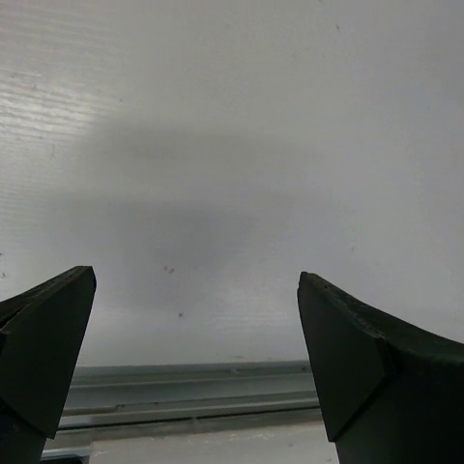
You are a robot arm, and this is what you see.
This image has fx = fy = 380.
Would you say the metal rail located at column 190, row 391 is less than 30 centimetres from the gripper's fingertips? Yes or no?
yes

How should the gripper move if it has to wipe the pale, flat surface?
Lightly, holding a soft cloth

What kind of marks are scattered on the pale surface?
Small dark specks

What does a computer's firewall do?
It monitors network traffic and blocks connections that its rules don't allow.

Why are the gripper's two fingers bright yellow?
They aren't yellow; the gripper's fingers are black.

